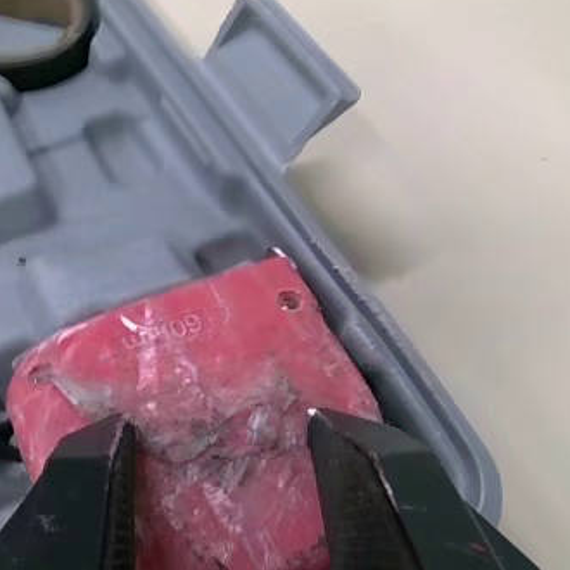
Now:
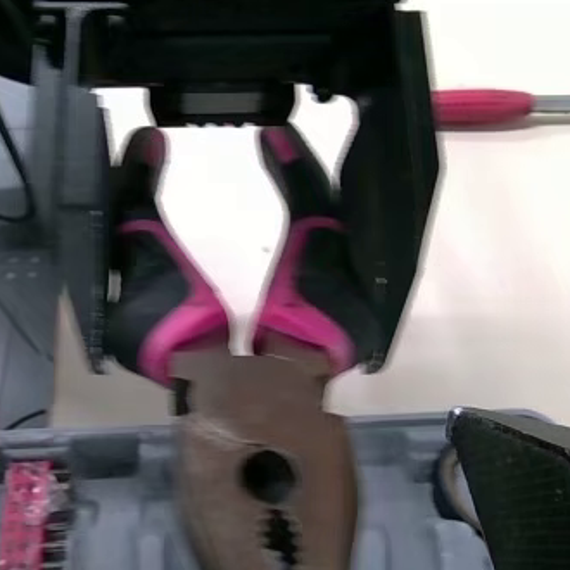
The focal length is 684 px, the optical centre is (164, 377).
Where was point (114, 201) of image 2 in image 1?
out of view
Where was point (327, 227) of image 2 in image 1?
out of view
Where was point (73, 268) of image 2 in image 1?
moved
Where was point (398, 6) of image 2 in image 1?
out of view
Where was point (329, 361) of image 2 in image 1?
moved
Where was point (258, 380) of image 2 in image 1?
moved
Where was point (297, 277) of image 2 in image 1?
moved
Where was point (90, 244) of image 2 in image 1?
moved
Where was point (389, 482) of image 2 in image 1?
out of view
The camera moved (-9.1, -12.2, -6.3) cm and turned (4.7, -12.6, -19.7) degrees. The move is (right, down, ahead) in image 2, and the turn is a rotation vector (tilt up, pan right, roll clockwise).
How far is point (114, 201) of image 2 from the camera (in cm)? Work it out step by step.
Match in image 1: out of view, so can't triangulate
Depth by eye ≈ 15.7 cm
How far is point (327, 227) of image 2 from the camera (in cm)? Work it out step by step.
Match in image 1: out of view, so can't triangulate
Depth by eye ≈ 14.8 cm
